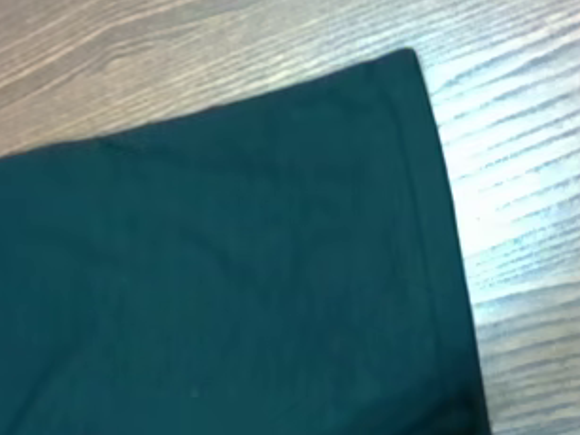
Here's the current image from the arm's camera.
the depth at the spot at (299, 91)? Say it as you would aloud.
Three hundred fifty-three millimetres.

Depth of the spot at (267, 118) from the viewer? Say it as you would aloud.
Three hundred fifty-seven millimetres.

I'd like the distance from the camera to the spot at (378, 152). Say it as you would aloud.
Three hundred thirty-six millimetres.

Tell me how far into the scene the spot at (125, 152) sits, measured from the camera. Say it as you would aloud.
Three hundred eighty-two millimetres.

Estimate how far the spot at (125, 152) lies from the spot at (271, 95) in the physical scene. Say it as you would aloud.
Ninety-seven millimetres.

